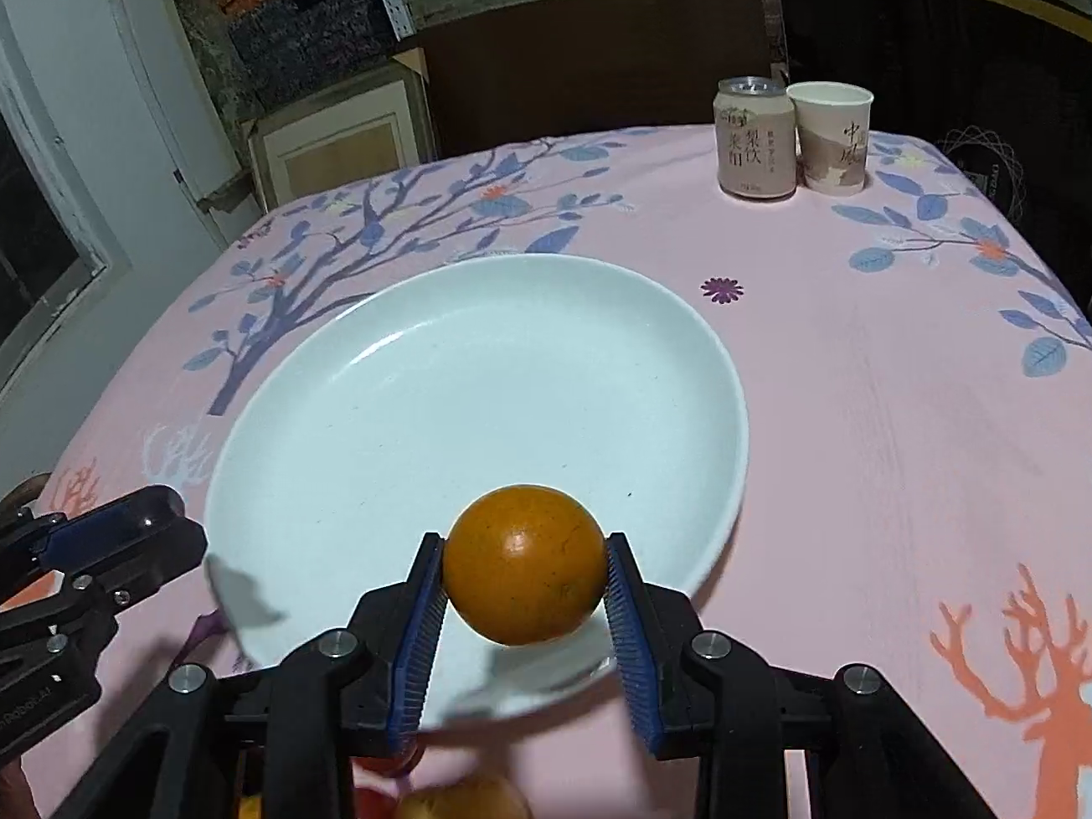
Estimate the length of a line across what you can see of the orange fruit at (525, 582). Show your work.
Actual size ≈ 3.7 cm
Opposite edges: (525, 484), (525, 645)
Size in pixels = 645 − 484 = 161 px
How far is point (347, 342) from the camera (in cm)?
29.9
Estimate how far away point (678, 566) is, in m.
0.161
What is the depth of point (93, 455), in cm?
34.0
